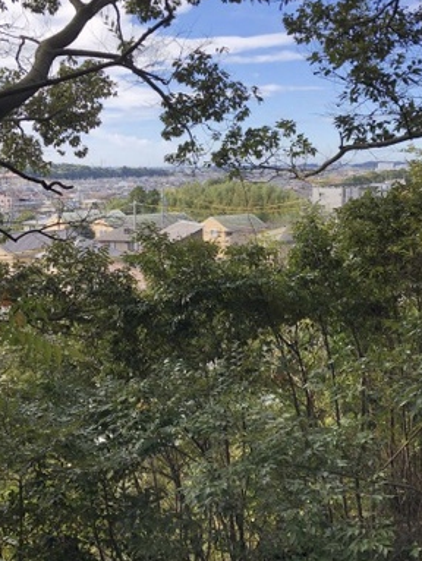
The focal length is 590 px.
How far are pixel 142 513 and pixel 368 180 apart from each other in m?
2.91

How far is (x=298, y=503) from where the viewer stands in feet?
9.19

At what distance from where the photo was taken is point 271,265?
4.74m

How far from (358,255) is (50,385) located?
240 centimetres

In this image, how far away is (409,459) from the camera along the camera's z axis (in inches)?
166

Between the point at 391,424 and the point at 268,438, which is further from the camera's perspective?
the point at 391,424

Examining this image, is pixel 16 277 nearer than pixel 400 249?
No

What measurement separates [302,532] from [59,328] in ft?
8.67

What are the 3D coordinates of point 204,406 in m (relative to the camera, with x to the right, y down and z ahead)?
(-0.04, 0.69, 3.28)

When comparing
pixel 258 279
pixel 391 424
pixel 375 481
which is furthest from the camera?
pixel 258 279

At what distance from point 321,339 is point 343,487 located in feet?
7.08

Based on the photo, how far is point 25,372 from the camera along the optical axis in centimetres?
379

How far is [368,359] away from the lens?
3.04m

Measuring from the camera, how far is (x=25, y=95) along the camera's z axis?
3929 millimetres

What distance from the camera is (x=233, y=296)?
4.28 metres

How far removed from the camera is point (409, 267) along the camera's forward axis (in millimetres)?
4316

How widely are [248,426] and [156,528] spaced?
683 millimetres

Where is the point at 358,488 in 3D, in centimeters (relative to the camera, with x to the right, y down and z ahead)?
(71, 100, 285)

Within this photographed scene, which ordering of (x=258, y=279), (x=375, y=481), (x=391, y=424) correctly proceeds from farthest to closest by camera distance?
(x=258, y=279), (x=391, y=424), (x=375, y=481)

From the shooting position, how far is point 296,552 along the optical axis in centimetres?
292

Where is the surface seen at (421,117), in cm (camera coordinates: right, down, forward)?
(127, -98, 353)

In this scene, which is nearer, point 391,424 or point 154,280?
point 391,424

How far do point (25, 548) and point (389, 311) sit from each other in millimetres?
3011
